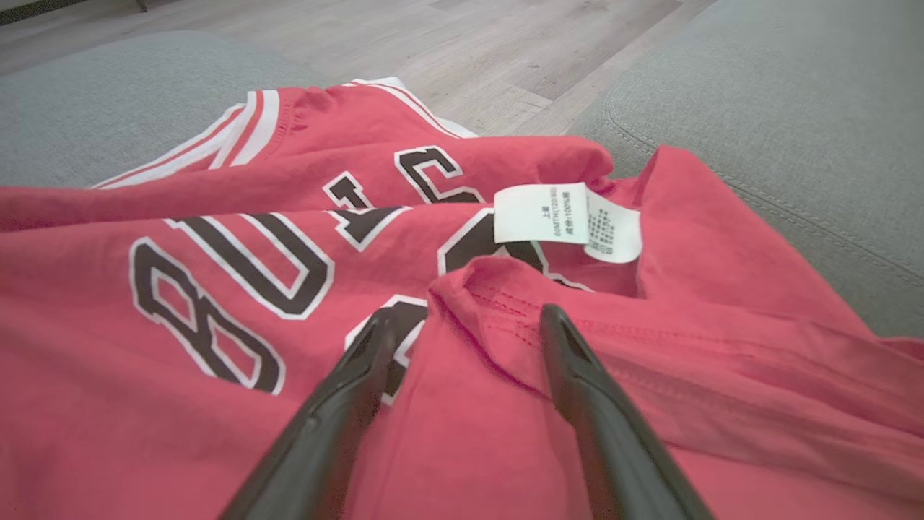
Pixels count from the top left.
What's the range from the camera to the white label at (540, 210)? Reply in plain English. Looks like 13 centimeters.
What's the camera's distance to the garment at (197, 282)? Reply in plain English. It's about 11 centimeters away.
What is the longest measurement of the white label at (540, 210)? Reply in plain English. Somewhere around 3 centimeters.
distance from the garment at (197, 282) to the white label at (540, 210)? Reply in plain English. Around 12 centimeters.
